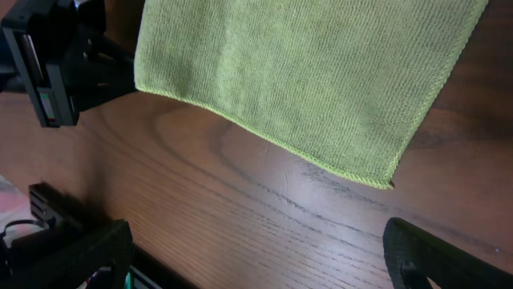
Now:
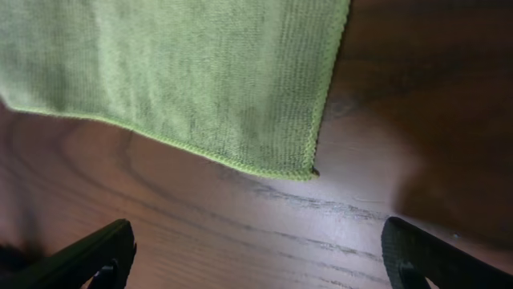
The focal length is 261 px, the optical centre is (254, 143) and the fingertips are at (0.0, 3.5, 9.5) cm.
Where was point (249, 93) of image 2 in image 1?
[353, 116]
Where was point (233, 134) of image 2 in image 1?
[328, 143]
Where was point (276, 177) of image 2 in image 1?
[360, 182]
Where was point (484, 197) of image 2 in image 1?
out of view
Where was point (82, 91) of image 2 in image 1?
[200, 83]
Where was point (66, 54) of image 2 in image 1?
[196, 54]
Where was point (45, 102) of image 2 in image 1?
[174, 88]
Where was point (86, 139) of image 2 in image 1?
[184, 120]
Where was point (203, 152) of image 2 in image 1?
[299, 152]
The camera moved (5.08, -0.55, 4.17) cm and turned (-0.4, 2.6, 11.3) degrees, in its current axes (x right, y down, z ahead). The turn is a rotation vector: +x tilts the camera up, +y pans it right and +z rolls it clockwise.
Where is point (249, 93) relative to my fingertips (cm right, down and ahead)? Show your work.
In image 1: (353, 116)
Lens distortion: small
Corrected for the turn = (353, 116) rotated by (0.4, -2.6, -11.3) degrees = (333, 97)
Parallax in x = 333 − 249 = 84 px
Pixels from centre = 333 − 254 = 79 px
Depth = (focal length × move right − pixels from centre × move ahead) ÷ parallax = (261 × 5.08 − 79 × 4.17) ÷ 84 = (1325.88 − 329.43) ÷ 84 = 996.45 ÷ 84 = 11.9 cm
Right of the camera = (x − centre x) × depth ÷ focal length = (249 − 254) × 11.9 ÷ 261 = -0.2 cm
Down from the camera = (y − centre y) × depth ÷ focal length = (93 − 143) × 11.9 ÷ 261 = -2.3 cm
From the fingertips = (right, down, depth) − fingertips = (-0.2, -2.3, 11.9) − (0.0, 3.5, 9.5) = (-0.2, -5.8, 2.4) cm
Between the fingers? no
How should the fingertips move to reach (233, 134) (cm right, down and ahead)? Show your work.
In image 1: (328, 143)
Lens distortion: small
Corrected for the turn = (328, 143) rotated by (0.4, -2.6, -11.3) degrees = (314, 128)
Parallax in x = 314 − 233 = 81 px
Pixels from centre = 314 − 254 = 60 px
Depth = (focal length × move right − pixels from centre × move ahead) ÷ parallax = (261 × 5.08 − 60 × 4.17) ÷ 81 = (1325.88 − 250.2) ÷ 81 = 1075.68 ÷ 81 = 13.3 cm
Right of the camera = (x − centre x) × depth ÷ focal length = (233 − 254) × 13.3 ÷ 261 = -1.1 cm
Down from the camera = (y − centre y) × depth ÷ focal length = (134 − 143) × 13.3 ÷ 261 = -0.5 cm
From the fingertips = (right, down, depth) − fingertips = (-1.1, -0.5, 13.3) − (0.0, 3.5, 9.5) = (-1.1, -4.0, 3.8) cm
Between the fingers? no
